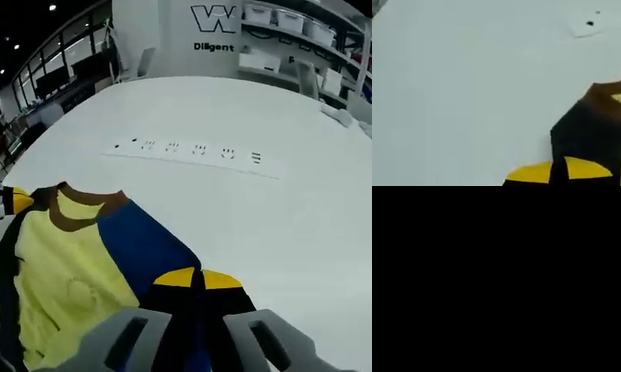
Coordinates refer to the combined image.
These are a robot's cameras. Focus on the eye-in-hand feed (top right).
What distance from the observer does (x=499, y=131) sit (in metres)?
0.156

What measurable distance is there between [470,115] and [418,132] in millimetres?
58

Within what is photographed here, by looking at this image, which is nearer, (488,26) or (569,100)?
(569,100)

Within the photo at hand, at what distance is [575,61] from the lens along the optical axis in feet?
0.595

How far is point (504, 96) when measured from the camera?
0.177 meters

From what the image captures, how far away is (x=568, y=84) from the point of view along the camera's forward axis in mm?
166

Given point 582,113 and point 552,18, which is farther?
point 552,18

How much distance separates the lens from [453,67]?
22.2cm

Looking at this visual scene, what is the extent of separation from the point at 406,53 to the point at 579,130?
0.266m

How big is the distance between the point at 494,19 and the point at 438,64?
0.108 metres

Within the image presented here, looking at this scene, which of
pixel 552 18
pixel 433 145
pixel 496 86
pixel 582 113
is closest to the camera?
pixel 582 113

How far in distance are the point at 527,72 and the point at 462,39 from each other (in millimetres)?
118

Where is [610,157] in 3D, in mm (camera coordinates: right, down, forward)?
(68, 43, 101)

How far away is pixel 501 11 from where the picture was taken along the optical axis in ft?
0.934

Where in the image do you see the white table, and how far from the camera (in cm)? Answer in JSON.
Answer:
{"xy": [462, 80], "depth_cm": 20.5}

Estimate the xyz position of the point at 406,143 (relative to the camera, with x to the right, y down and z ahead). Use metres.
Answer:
(-0.092, 0.051, 0.172)

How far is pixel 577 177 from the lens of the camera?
0.081 meters

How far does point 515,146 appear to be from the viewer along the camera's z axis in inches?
5.66
